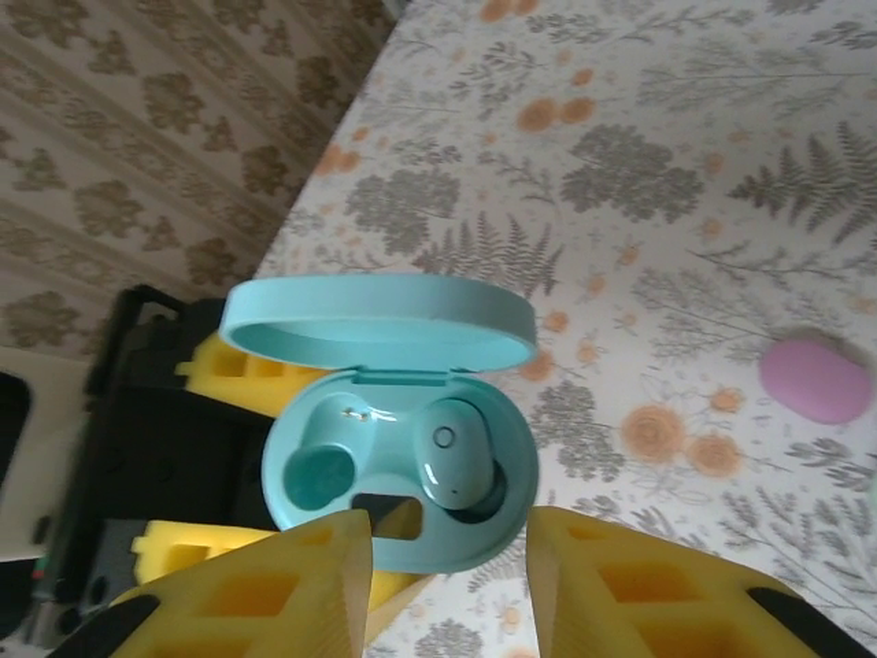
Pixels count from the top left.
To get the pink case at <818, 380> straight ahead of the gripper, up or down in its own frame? down
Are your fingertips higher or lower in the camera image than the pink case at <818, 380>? lower
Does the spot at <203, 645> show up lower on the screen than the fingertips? yes
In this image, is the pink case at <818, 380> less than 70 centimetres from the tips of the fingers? yes
